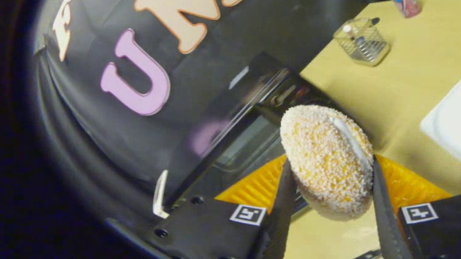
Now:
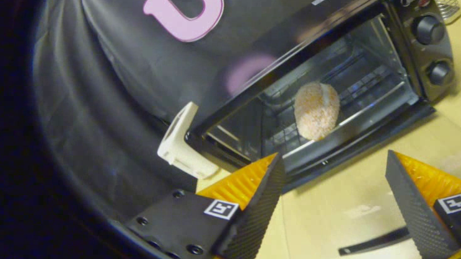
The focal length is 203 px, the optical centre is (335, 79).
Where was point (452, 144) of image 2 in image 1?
hidden
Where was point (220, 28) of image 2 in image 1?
[172, 100]
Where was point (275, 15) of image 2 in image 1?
[215, 80]
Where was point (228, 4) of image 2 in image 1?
[172, 77]
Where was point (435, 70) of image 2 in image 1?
hidden
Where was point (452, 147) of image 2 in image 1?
hidden
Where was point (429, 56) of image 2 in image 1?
hidden
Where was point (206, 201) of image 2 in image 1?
on the gripper
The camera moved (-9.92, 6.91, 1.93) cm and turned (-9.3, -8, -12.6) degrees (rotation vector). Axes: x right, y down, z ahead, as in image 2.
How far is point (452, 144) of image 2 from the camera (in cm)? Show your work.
Same point in image 1: hidden, so can't triangulate
Depth by eye ≈ 21.2 cm
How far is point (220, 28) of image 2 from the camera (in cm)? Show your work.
Same point in image 1: (172, 100)
Lens distortion: too large to triangulate
Depth by eye ≈ 58.9 cm
